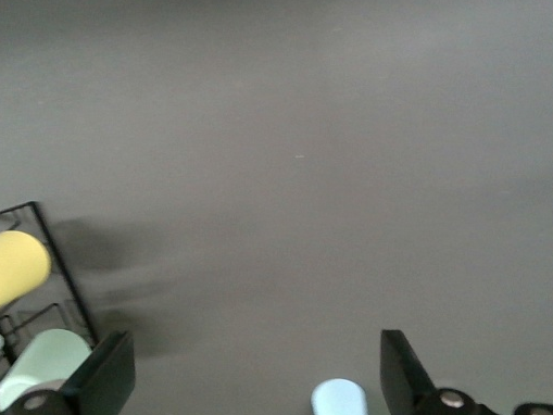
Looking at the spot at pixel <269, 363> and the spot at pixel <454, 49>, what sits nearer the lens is the spot at pixel <454, 49>.
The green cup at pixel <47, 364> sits 47 cm from the camera.
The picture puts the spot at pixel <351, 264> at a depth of 58 cm.
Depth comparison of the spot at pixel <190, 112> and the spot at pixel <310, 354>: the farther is the spot at pixel <310, 354>.
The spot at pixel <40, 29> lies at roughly 49 cm from the camera.
